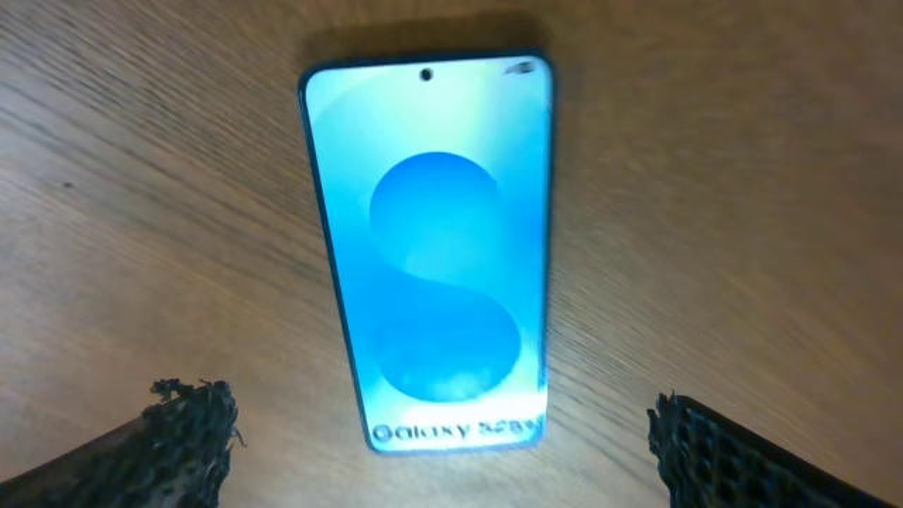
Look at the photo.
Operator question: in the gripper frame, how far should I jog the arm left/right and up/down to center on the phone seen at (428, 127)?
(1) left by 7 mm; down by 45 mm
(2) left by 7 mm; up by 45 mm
2
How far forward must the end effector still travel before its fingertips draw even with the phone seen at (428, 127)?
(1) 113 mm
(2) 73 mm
2
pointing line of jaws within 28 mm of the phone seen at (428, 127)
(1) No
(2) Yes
1
